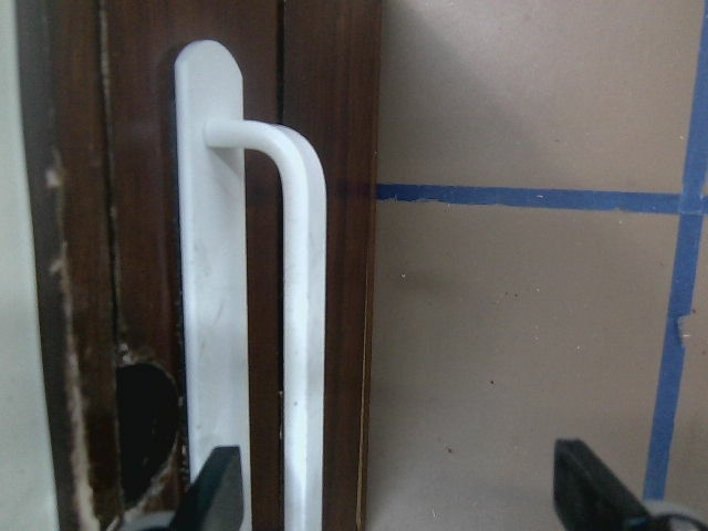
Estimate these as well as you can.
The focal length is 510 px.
Input: Find the real distance, not the image one, between the point at (4, 177) and the point at (111, 461).
A: 3 centimetres
B: 7 centimetres
Output: B
Input: From where the camera stands, is the point at (4, 177) or the point at (111, 461) closer?
A: the point at (111, 461)
B: the point at (4, 177)
Output: B
Input: Which sits further from the lens, the point at (364, 281) or the point at (1, 184)?
A: the point at (364, 281)
B: the point at (1, 184)
Output: A
Input: Find the real distance, not the image one, between the point at (574, 188) and the point at (364, 281).
A: 8 centimetres
B: 12 centimetres
Output: B
Input: Which lies at the greater depth: the point at (439, 184) or the point at (55, 281)?
A: the point at (439, 184)
B: the point at (55, 281)
Output: A
